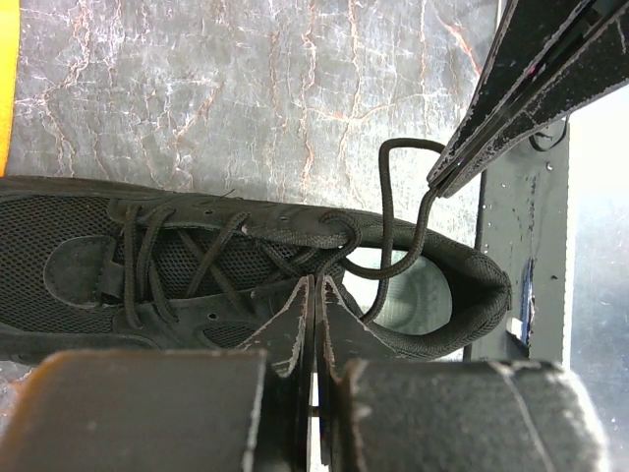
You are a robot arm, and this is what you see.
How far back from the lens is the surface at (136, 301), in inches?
6.0 in
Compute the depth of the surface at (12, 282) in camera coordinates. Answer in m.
0.145 m
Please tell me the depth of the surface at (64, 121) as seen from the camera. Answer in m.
0.216 m
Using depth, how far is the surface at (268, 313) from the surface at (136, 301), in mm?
53 mm
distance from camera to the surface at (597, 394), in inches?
14.9 in
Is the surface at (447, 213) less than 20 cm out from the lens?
no
